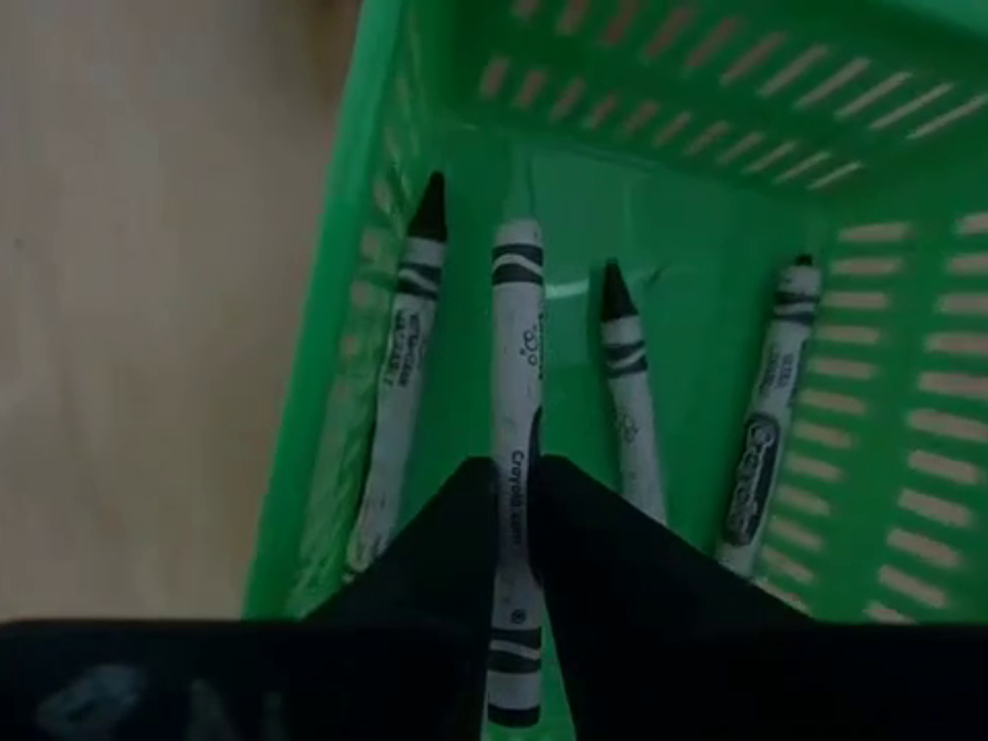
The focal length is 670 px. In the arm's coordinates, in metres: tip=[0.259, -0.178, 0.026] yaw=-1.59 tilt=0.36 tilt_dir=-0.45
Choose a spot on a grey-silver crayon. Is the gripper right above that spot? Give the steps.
Grey-silver crayon: at (515, 371)
Going straight down, the gripper lands at: (488, 465)
Error right in the picture ≈ -0.002 m
Error up in the picture ≈ 0.020 m
Picture right, in the arm's axes = (cos(yaw), sin(yaw)) = (cos(-1.59), sin(-1.59)) = (-0.019, -1.000)
Picture up, in the arm's axes = (-sin(yaw), cos(yaw)) = (1.000, -0.019)
Move = error right * picture right + error up * picture up = -0.002 * (-0.019, -1.000) + 0.020 * (1.000, -0.019) = (0.020, 0.002) m
New position = tip + move = (0.259, -0.178) + (0.020, 0.002) = (0.279, -0.176) m
Distance to move = sqrt(0.020^2 + 0.002^2) = 0.02010 m
Lined up (within 0.02 m)? 0.02010 >= 0.02, so no
